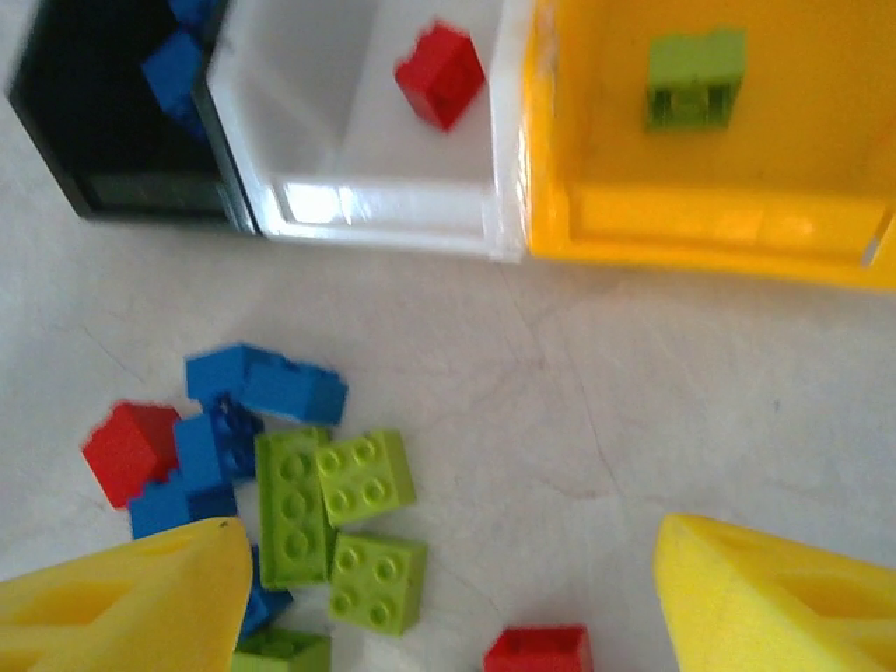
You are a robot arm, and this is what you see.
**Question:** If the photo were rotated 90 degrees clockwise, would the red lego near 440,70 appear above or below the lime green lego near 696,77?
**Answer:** above

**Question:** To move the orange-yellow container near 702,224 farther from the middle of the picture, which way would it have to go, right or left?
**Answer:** right

